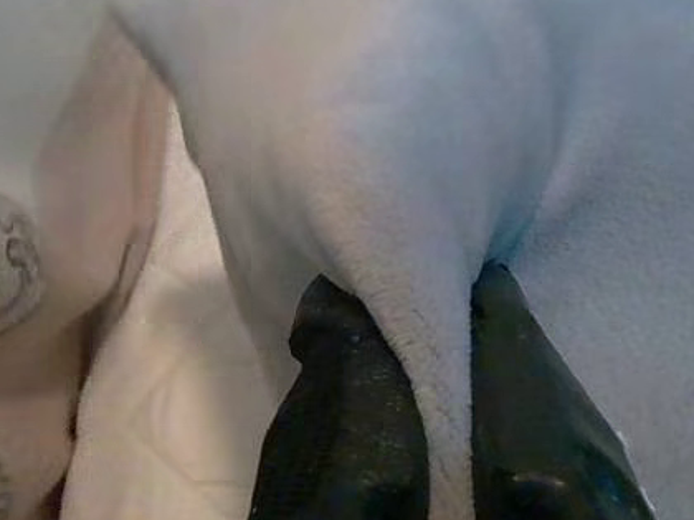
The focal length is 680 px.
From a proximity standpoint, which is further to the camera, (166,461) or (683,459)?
(166,461)

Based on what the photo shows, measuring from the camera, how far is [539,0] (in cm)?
11.0

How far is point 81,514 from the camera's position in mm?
292

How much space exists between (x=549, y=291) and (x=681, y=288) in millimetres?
20

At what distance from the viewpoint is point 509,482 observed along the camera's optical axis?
2.43 inches

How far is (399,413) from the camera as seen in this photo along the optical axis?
0.066 metres

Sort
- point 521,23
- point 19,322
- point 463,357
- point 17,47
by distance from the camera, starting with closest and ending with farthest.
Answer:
point 463,357 → point 521,23 → point 19,322 → point 17,47

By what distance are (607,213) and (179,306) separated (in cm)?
27.8

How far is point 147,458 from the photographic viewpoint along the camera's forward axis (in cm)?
29.3

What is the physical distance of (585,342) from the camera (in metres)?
0.095

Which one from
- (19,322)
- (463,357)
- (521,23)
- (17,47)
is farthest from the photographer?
(17,47)

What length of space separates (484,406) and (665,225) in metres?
0.055

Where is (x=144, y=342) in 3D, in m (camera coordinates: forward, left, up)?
(0.339, 0.101, -0.041)

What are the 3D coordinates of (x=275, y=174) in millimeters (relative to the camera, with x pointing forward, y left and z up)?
(84, 9, 11)

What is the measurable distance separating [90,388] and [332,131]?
0.953 feet

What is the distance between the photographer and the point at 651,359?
93 millimetres

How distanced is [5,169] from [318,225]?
0.283m

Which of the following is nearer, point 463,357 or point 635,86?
point 463,357

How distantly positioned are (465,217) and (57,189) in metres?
0.314

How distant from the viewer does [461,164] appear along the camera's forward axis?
8.3cm

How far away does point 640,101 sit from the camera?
0.111m

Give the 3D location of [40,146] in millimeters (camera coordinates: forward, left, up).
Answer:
(347, 156, 58)
